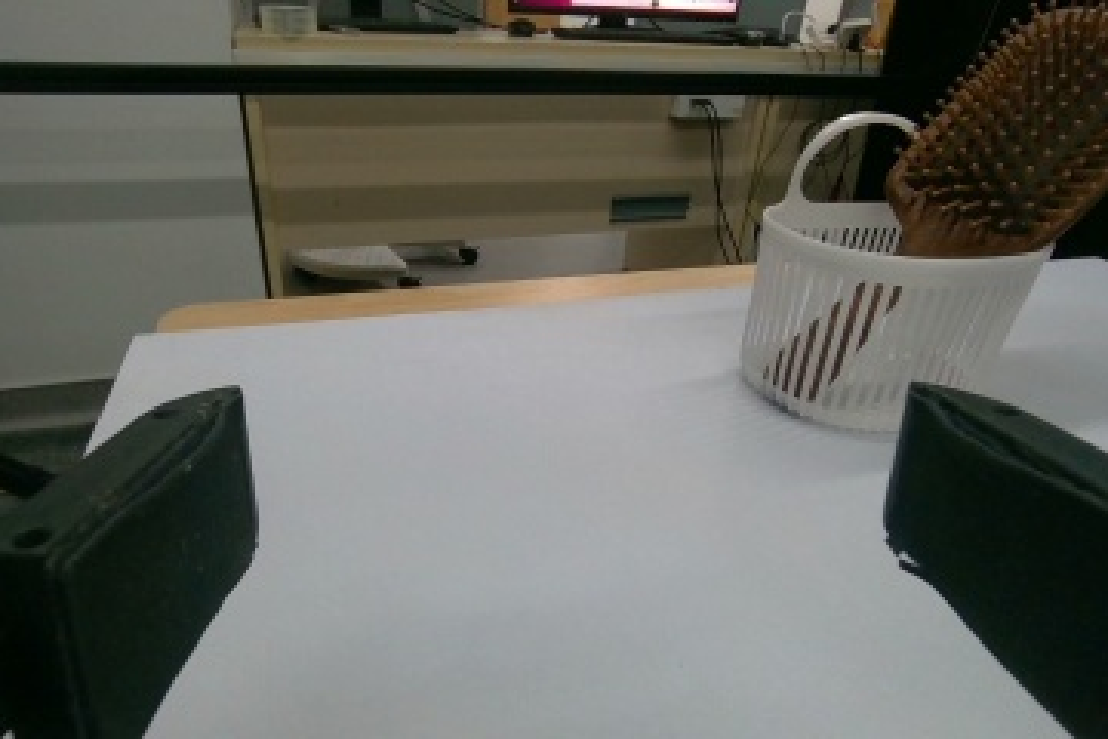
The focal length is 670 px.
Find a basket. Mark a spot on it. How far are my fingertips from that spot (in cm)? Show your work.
Where the fingertips would meet: at (556, 414), depth: about 11.4 cm
Basket: at (872, 318), depth: about 30.5 cm
Ahead = object depth - fingertip depth = 30.5 - 11.4 = 19.1 cm
Right of the fingertips: about 16.1 cm
Down from the fingertips: about -3.1 cm
Total distance = sqrt(ahead^2 + right^2 + down^2) = sqrt(19.1^2 + 16.1^2 + (-3.1)^2) = 25.2 cm
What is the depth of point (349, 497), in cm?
27.9
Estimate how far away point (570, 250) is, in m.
2.39
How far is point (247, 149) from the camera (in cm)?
126.8
